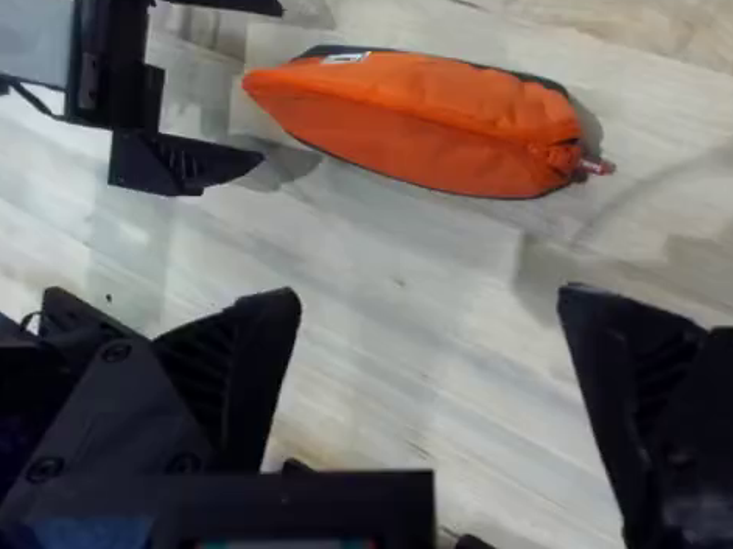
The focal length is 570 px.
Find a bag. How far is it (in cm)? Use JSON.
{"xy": [419, 122], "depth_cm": 33.7}
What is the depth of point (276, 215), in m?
0.487
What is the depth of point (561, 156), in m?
0.330
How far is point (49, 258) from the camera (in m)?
0.610
